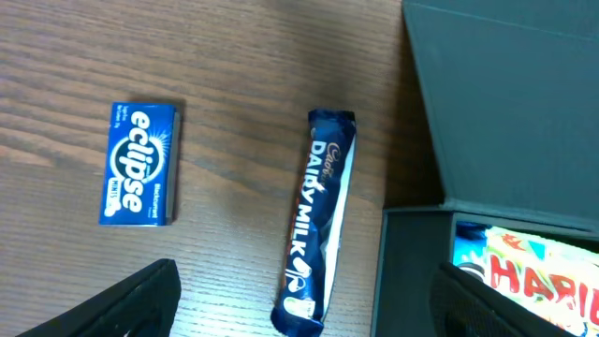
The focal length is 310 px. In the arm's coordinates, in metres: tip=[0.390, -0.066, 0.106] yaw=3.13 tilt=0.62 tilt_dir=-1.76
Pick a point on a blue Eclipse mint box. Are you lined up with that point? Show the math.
Blue Eclipse mint box: at (141, 163)
Spot straight below the gripper: (279, 243)
Offset right in the picture ≈ -0.086 m
Offset up in the picture ≈ 0.050 m
Picture right, in the arm's axes = (cos(yaw), sin(yaw)) = (cos(3.13), sin(3.13)) = (-1.000, 0.012)
Picture up, in the arm's axes = (-sin(yaw), cos(yaw)) = (-0.012, -1.000)
Move = offset right · picture right + offset up · picture up = -0.086 · (-1.000, 0.012) + 0.050 · (-0.012, -1.000) = (0.085, -0.051) m
Goal = tip + move = (0.390, -0.066) + (0.085, -0.051) = (0.475, -0.117) m
Length of the move = √(0.085² + (-0.051)²) = 0.099 m
Lined up (within 0.02 m)? 0.099 ≥ 0.02, so no
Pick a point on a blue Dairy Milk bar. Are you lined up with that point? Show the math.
Blue Dairy Milk bar: at (318, 220)
Spot straight below the gripper: (279, 243)
Offset right in the picture ≈ 0.023 m
Offset up in the picture ≈ 0.016 m
Picture right, in the arm's axes = (cos(yaw), sin(yaw)) = (cos(3.13), sin(3.13)) = (-1.000, 0.012)
Picture up, in the arm's axes = (-sin(yaw), cos(yaw)) = (-0.012, -1.000)
Move = offset right · picture right + offset up · picture up = 0.023 · (-1.000, 0.012) + 0.016 · (-0.012, -1.000) = (-0.023, -0.016) m
Goal = tip + move = (0.390, -0.066) + (-0.023, -0.016) = (0.367, -0.082) m
Length of the move = √((-0.023)² + (-0.016)²) = 0.028 m
Lined up (within 0.02 m)? 0.028 ≥ 0.02, so no
